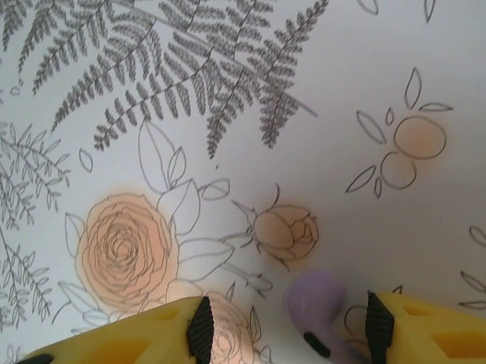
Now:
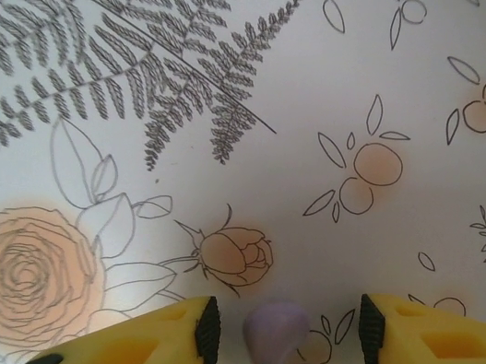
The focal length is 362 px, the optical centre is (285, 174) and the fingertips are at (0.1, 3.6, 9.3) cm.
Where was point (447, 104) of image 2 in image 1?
out of view
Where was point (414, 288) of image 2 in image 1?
[467, 265]
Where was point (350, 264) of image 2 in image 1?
[395, 240]
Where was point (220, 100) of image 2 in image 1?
[267, 91]
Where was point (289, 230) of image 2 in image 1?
[332, 207]
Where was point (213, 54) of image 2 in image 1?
[259, 52]
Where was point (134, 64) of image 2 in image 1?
[197, 70]
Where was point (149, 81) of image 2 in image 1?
[209, 82]
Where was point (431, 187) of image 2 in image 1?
[479, 157]
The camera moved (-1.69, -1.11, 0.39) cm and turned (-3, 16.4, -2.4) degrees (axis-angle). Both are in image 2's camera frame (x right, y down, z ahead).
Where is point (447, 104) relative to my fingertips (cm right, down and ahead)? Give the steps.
In image 1: out of view, so can't triangulate
Depth ≈ 9.4 cm
Right of the camera = (x − centre x) × depth / focal length = (447 − 285) × 9.4 / 362 = 4.2 cm
Down from the camera = (y − centre y) × depth / focal length = (104 − 174) × 9.4 / 362 = -1.8 cm
Offset = (right, down, depth) − fingertips = (4.2, -1.8, 9.4) − (0.1, 3.6, 9.3) = (4.1, -5.4, 0.1) cm
Is that point where the fingertips would close? no
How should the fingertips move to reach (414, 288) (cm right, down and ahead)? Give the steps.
In image 1: (467, 265)
Lens distortion: small
Without the rotation = (467, 265) rotated by (3, -16.4, 2.4) degrees = (346, 242)
Shift in x = 346 − 414 = -68 px
Pixels from centre = 346 − 285 = 61 px
Depth = (focal length × move right − pixels from centre × move ahead) / shift = (362 × (-1.69) − 61 × 0.39) / (-68) = (-611.78 − 23.79) / (-68) = -635.57 / (-68) = 9.3 cm
Right of the camera = (x − centre x) × depth / focal length = (414 − 285) × 9.3 / 362 = 3.3 cm
Down from the camera = (y − centre y) × depth / focal length = (288 − 174) × 9.3 / 362 = 2.9 cm
Offset = (right, down, depth) − fingertips = (3.3, 2.9, 9.3) − (0.1, 3.6, 9.3) = (3.2, -0.7, 0.0) cm
Is that point where the fingertips would close? maybe
